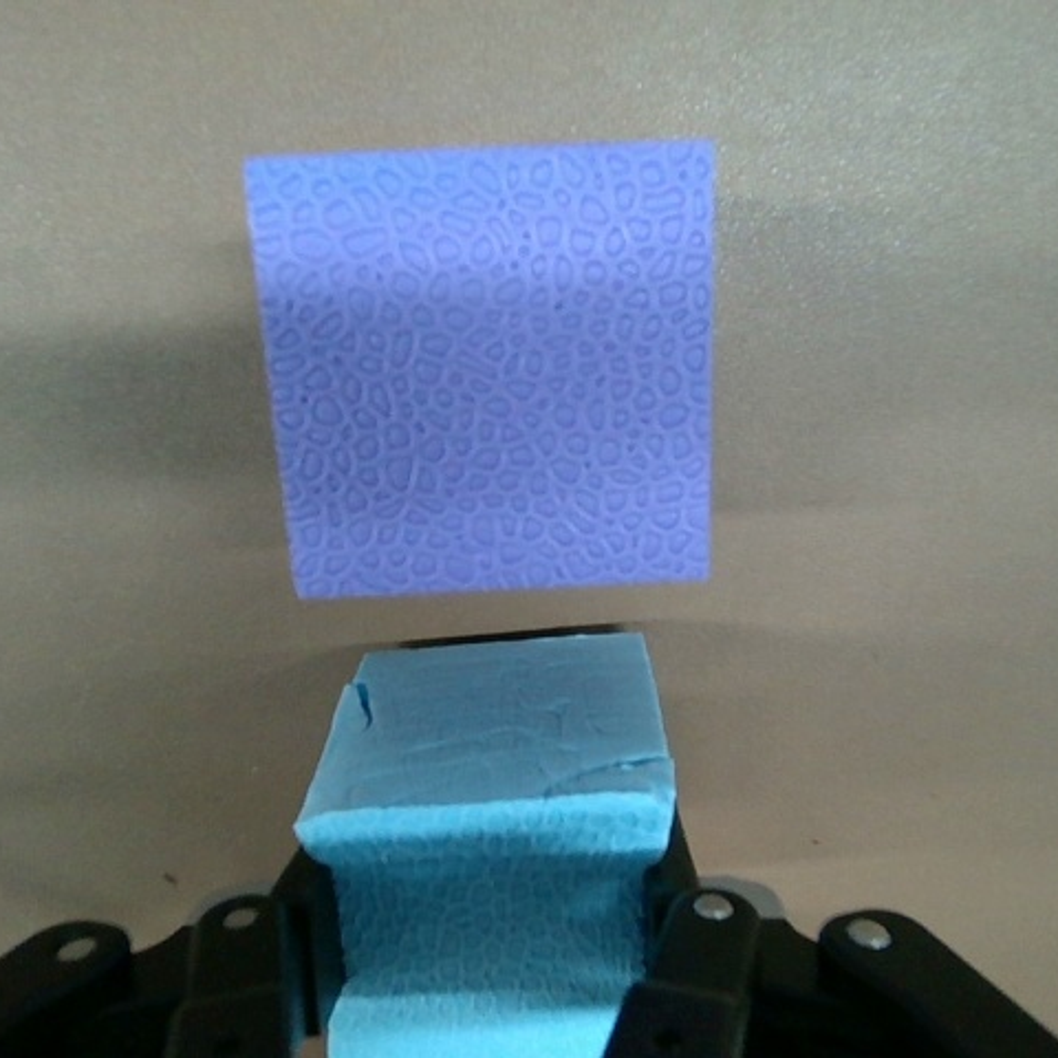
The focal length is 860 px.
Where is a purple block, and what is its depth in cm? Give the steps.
Position in the image: (488, 318)
Edges: (270, 378), (708, 359)
Size in pixels = sqrt((708 - 270)^2 + (378 - 359)^2) = 438 px
Real size ≈ 5.8 cm
Distance from the camera = focal length * real size / size in pixels = 860 * 5.8 / 438 = 11.4 cm
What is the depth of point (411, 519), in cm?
11.9
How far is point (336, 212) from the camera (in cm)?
10.7
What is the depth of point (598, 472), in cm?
11.7
